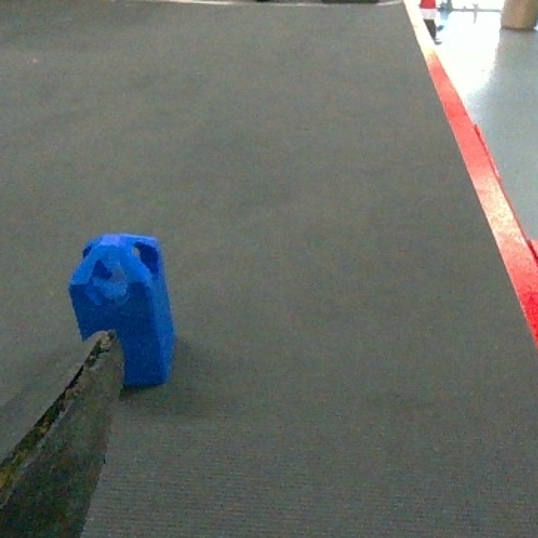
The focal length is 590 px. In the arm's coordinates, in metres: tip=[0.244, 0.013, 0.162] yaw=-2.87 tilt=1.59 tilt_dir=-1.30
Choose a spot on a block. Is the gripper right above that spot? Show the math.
Block: at (126, 307)
Spot straight below the gripper: below the picture
Error right in the picture ≈ -0.112 m
Error up in the picture ≈ 0.186 m
Picture right, in the arm's axes = (cos(yaw), sin(yaw)) = (cos(-2.87), sin(-2.87)) = (-0.963, -0.268)
Picture up, in the arm's axes = (-sin(yaw), cos(yaw)) = (0.268, -0.963)
Move = error right × picture right + error up × picture up = -0.112 × (-0.963, -0.268) + 0.186 × (0.268, -0.963) = (0.158, -0.149) m
Goal = tip + move = (0.244, 0.013) + (0.158, -0.149) = (0.402, -0.136) m
Distance to move = √(0.158² + (-0.149)²) = 0.217 m
Lined up (within 0.02 m)? 0.217 ≥ 0.02, so no
